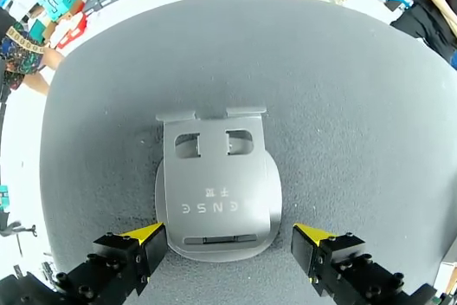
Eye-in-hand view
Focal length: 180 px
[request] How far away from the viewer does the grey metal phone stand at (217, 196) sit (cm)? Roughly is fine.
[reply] 10
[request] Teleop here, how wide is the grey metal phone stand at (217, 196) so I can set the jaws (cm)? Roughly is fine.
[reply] 8
